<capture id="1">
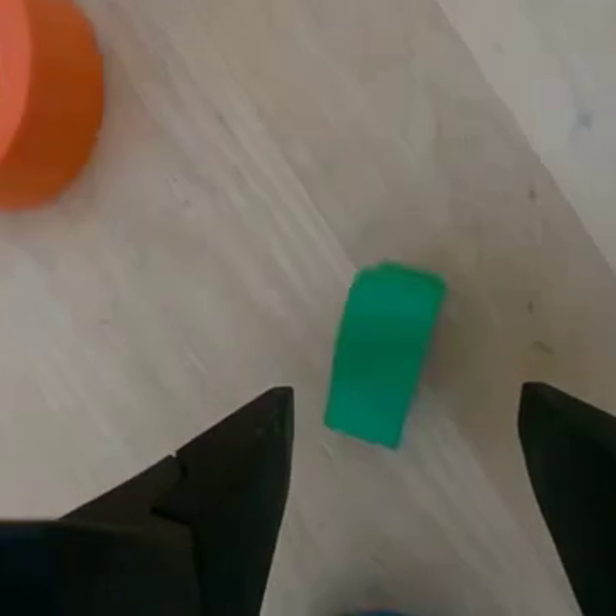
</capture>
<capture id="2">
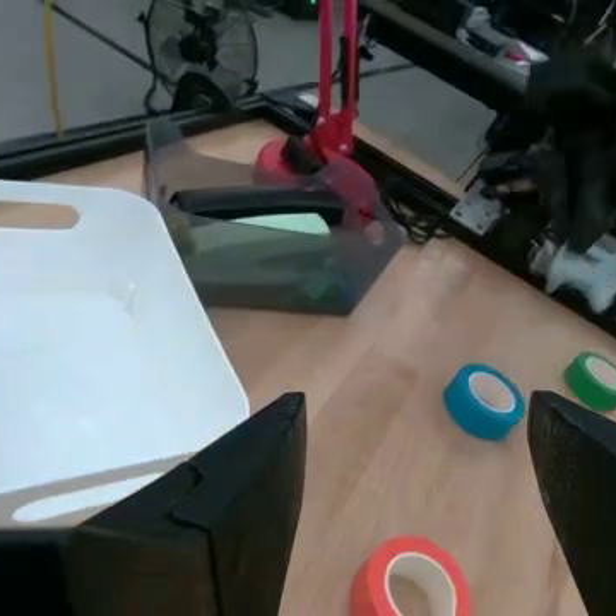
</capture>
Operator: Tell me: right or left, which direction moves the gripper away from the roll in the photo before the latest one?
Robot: Right
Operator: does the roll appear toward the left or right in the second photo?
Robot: Right
